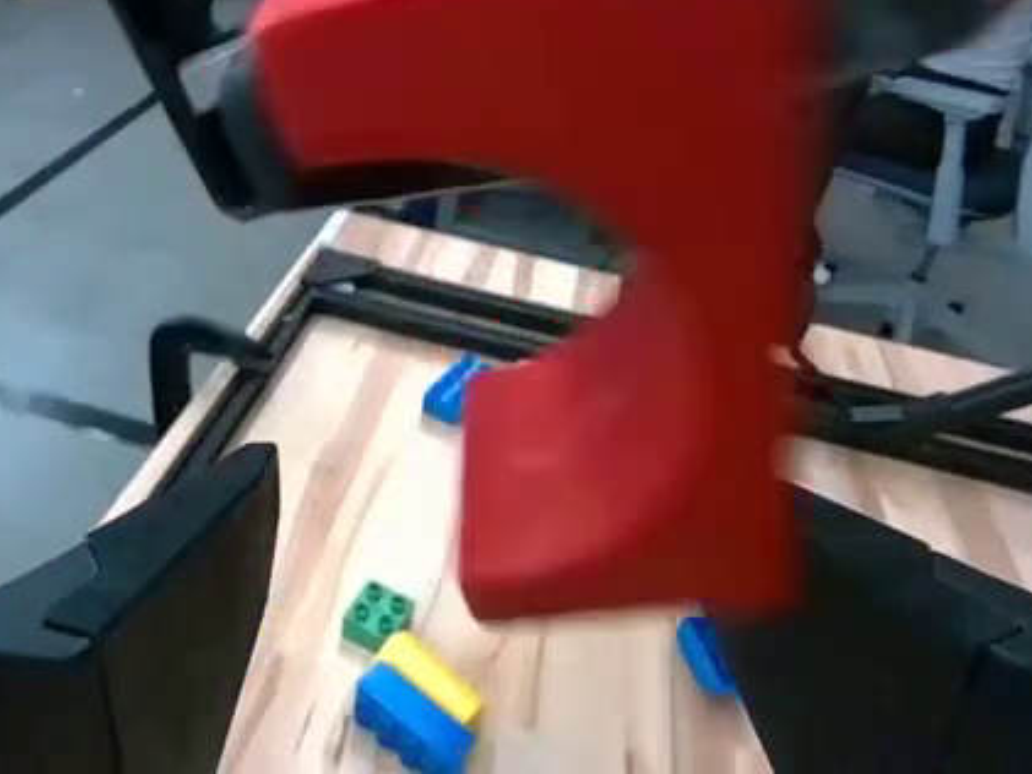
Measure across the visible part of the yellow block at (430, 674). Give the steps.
Physical size ≈ 6.2 cm
Opposite edges: (386, 640), (479, 712)
Size in pixels = √((479 - 386)² + (712 - 640)²) = 118 px
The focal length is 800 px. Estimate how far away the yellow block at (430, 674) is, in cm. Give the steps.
Depth = focal length · physical size / size in pixels = 800 · 6.2 / 118 = 42.0 cm
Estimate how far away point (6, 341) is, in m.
1.917
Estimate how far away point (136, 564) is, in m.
0.068
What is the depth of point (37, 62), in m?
3.298
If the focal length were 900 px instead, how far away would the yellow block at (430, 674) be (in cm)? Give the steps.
Depth = focal length · physical size / size in pixels = 900 · 6.2 / 118 = 47.3 cm
